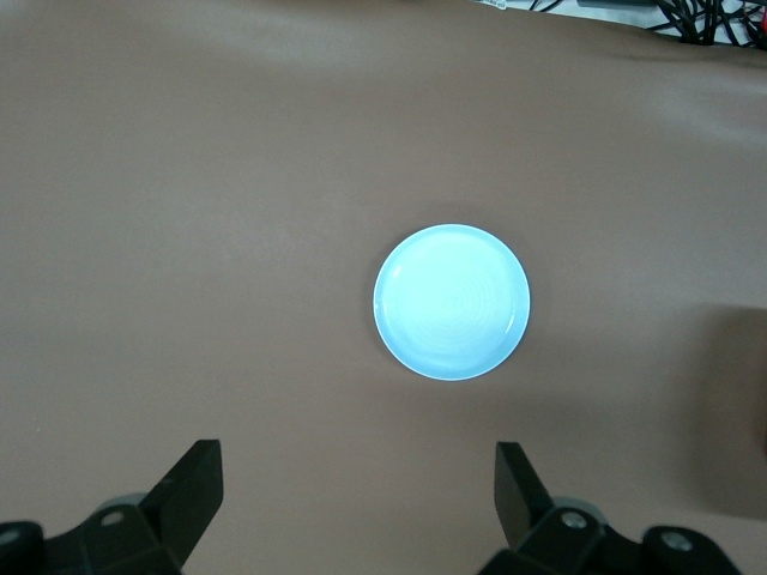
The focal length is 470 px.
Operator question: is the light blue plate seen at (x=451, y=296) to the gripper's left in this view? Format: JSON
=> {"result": false}
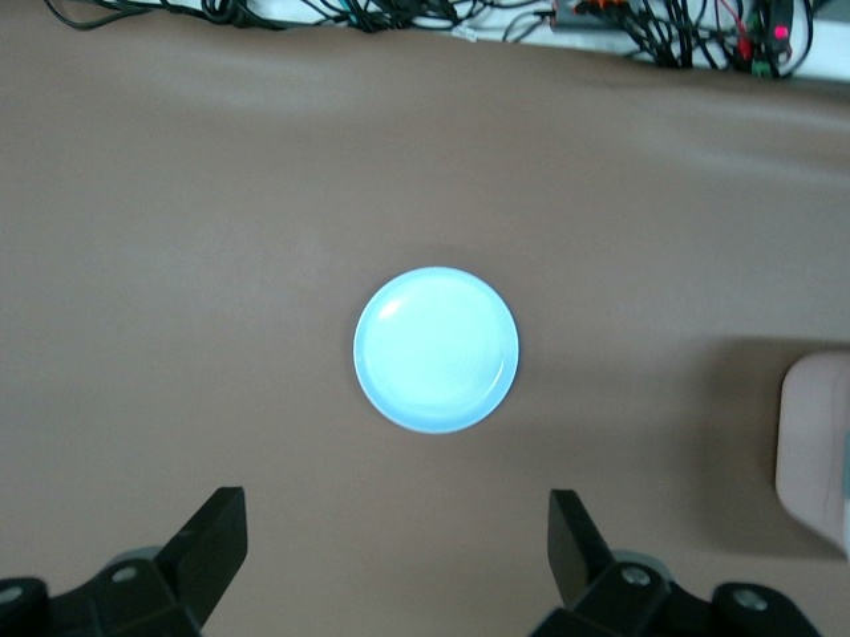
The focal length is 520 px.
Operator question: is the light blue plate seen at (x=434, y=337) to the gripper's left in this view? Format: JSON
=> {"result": false}
